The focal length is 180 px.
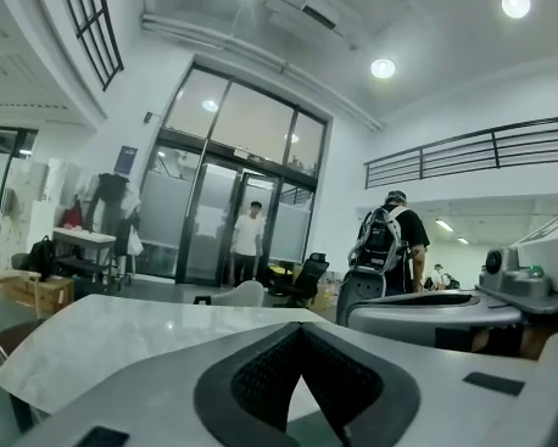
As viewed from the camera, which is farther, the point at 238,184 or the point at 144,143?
the point at 238,184

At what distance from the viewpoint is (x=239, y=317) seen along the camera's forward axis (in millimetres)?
778

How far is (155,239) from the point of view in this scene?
2925mm

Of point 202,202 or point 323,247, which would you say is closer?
point 202,202

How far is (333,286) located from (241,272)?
1.824 metres

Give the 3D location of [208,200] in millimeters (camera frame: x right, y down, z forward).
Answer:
(-1283, -428, 3303)

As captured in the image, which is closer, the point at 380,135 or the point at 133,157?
the point at 133,157

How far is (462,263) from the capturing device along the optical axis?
3810 millimetres

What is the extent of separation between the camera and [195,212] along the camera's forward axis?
3198 mm

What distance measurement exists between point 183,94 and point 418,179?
15.961 ft

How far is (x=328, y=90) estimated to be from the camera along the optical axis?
3.535 metres

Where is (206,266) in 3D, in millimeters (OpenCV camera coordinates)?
(-1349, 776, 3277)

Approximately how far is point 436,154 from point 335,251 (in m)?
2.927

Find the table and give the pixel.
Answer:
(111, 341)

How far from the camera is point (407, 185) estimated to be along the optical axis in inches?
122.81

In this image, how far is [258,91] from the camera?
3.689m

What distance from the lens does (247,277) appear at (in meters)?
3.538

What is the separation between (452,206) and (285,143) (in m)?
3.611
